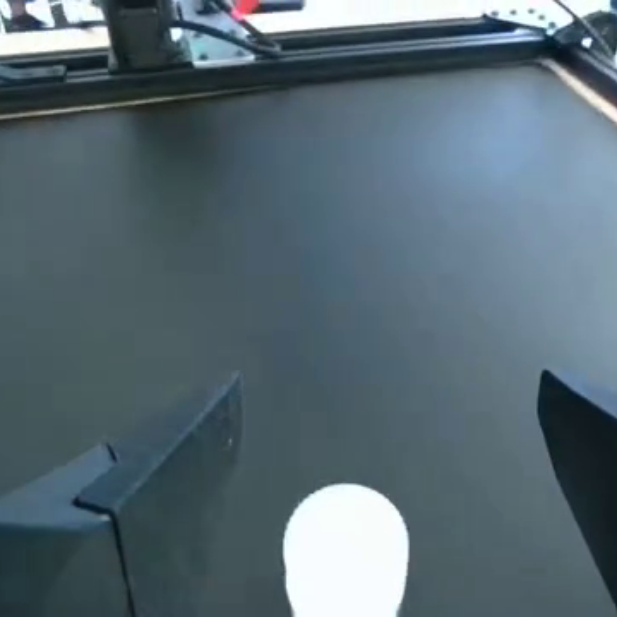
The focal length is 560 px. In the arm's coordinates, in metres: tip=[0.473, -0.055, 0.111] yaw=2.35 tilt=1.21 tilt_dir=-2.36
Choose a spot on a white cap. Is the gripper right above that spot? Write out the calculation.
White cap: at (345, 540)
Going straight down, the gripper lands at: (393, 529)
Gap right in the picture ≈ -0.013 m
Gap up in the picture ≈ -0.003 m
Picture right, in the arm's axes = (cos(yaw), sin(yaw)) = (cos(2.35), sin(2.35)) = (-0.703, 0.711)
Picture up, in the arm's axes = (-sin(yaw), cos(yaw)) = (-0.711, -0.703)
Move = gap right * picture right + gap up * picture up = -0.013 * (-0.703, 0.711) + (-0.003) * (-0.711, -0.703) = (0.011, -0.007) m
New position = tip + move = (0.473, -0.055) + (0.011, -0.007) = (0.484, -0.062) m
Distance to move = sqrt(0.011^2 + (-0.007)^2) = 0.013 m
Lined up (within 0.02 m)? 0.013 < 0.02, so yes
